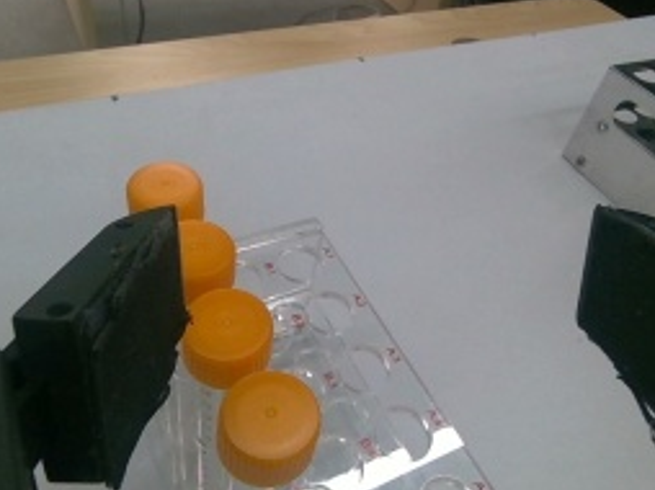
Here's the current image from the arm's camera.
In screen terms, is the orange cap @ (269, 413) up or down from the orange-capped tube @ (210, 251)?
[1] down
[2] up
1

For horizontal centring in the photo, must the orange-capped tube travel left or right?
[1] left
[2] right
2

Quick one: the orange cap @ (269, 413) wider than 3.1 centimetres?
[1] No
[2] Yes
1

